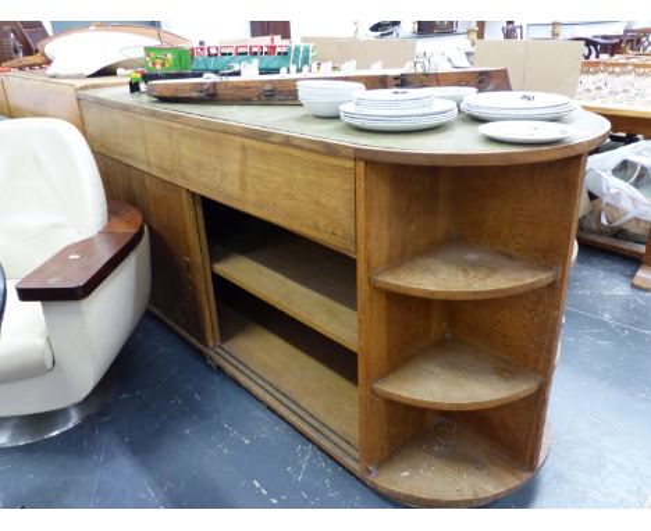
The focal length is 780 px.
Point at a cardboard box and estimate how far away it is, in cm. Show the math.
Pixel: (534, 63)
Endpoints: (475, 52), (579, 71)
Size in the image = √((579 − 475)² + (71 − 52)²) = 106 px
Actual size ≈ 44.6 cm
Distance from the camera = focal length × actual size / size in the image = 780 × 44.6 / 106 = 328.2 cm
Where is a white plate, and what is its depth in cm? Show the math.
Pixel: (395, 124)
Endpoints: (344, 121), (454, 118)
Size in the image = √((454 − 344)² + (121 − 118)²) = 110 px
Actual size ≈ 25.7 cm
Distance from the camera = focal length × actual size / size in the image = 780 × 25.7 / 110 = 182.2 cm
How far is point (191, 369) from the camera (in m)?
2.68
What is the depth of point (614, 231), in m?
3.46
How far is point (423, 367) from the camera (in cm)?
205.4
